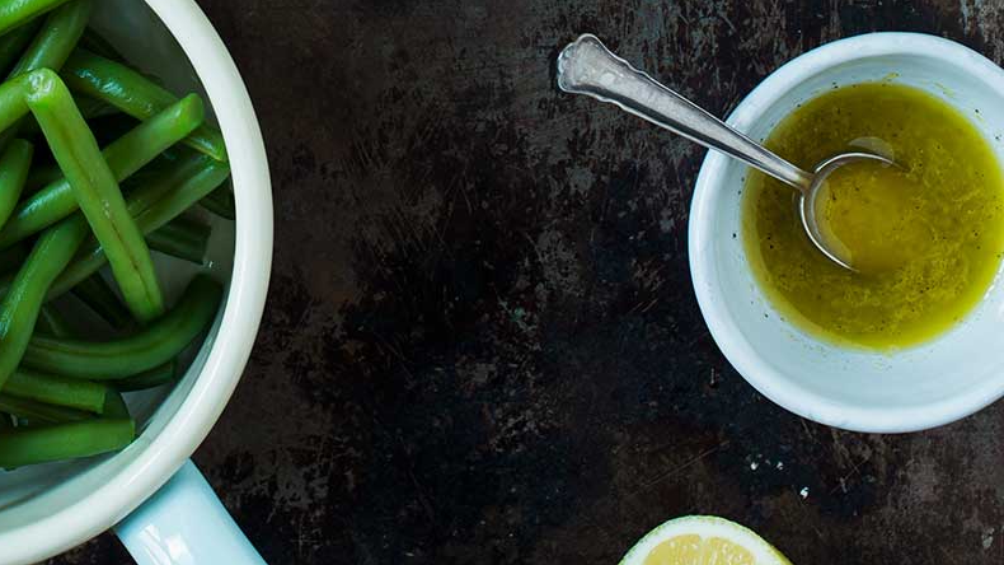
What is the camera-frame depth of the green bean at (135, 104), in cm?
94.3
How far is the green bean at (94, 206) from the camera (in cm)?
92.3
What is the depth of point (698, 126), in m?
0.993
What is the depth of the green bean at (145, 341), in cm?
94.5
